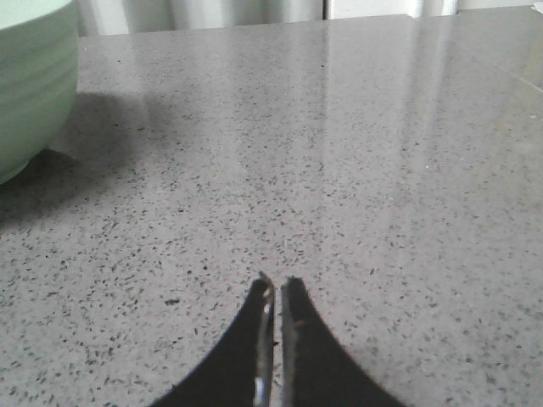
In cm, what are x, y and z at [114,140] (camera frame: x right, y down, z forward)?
(-11.7, -3.9, 30.4)

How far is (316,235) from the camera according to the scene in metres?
0.208

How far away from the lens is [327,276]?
0.604ft

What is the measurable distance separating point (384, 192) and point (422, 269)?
6.1 centimetres

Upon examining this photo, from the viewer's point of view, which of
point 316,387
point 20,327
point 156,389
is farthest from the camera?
point 20,327

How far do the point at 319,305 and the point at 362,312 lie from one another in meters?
0.017

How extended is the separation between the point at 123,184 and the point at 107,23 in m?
0.407

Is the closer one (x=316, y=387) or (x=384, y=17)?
(x=316, y=387)

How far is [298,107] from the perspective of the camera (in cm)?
34.1

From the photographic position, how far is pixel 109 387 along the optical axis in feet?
0.475

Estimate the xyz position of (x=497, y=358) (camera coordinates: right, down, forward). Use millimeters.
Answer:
(79, 58, 148)

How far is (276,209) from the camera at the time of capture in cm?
22.7

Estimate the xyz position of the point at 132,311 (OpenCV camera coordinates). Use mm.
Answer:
(-59, 48, 172)

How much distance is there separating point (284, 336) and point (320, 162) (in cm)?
18.6

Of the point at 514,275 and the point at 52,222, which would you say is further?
the point at 52,222

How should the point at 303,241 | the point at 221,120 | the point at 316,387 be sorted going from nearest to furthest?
the point at 316,387 < the point at 303,241 < the point at 221,120

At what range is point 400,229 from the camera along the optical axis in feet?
0.685

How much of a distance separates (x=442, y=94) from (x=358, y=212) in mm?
187

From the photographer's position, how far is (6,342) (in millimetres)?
161

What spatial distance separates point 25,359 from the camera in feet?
0.509

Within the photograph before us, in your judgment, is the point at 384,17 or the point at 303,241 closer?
the point at 303,241

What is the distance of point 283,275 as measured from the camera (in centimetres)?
18.6

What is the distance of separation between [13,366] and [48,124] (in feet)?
0.448
